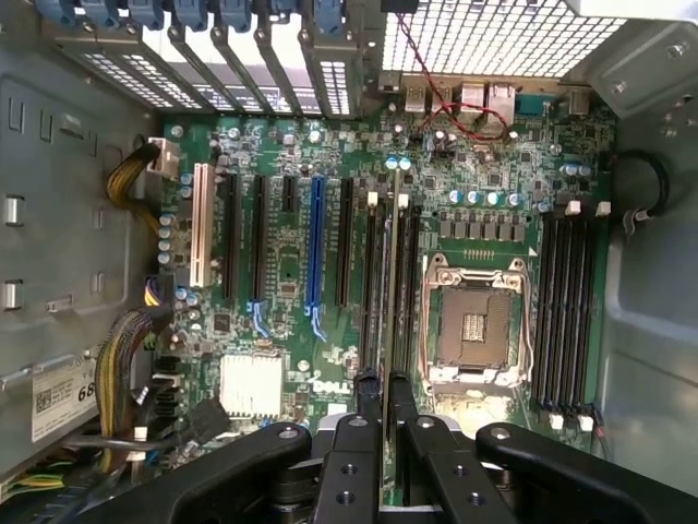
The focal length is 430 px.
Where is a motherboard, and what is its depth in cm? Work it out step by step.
Location: (331, 248)
Edges: (161, 271), (605, 272)
Span in pixels = √((605 − 161)² + (272 − 271)²) = 444 px
Physical span ≈ 32.1 cm
Depth = focal length × physical span ÷ span in pixels = 430 × 32.1 ÷ 444 = 31.1 cm
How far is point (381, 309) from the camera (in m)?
0.308
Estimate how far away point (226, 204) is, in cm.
30.1
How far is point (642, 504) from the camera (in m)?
0.074
